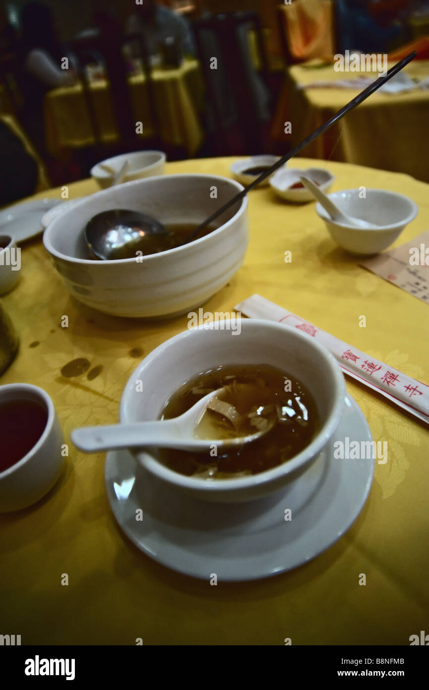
When the white spoon in small bowl @ column 156, row 433 and the metal ladle @ column 156, row 235 are compared by camera distance, the farther is the metal ladle.
Between the white spoon in small bowl @ column 156, row 433 and the metal ladle @ column 156, row 235, the distance is 9.6 in.
